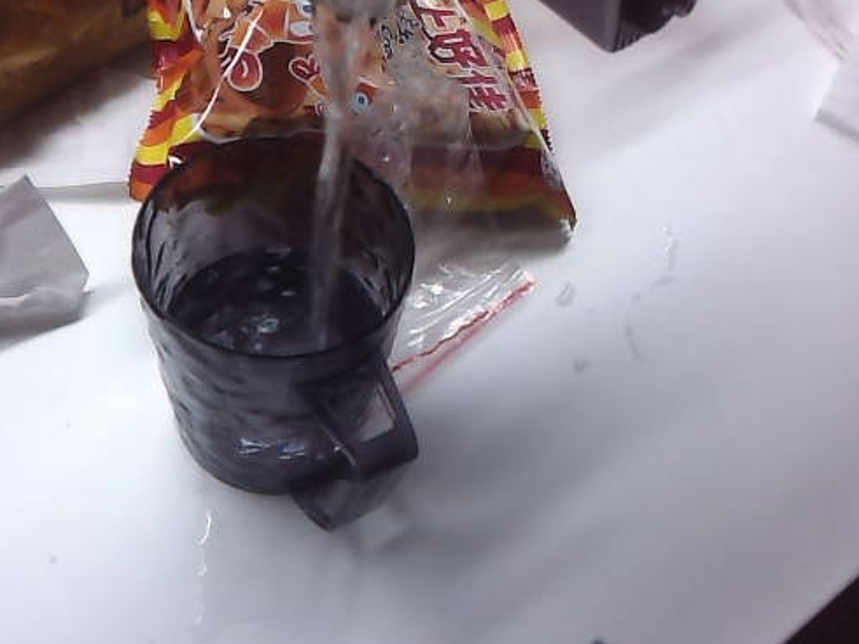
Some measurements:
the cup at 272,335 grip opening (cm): 6.3
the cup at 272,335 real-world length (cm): 11.5
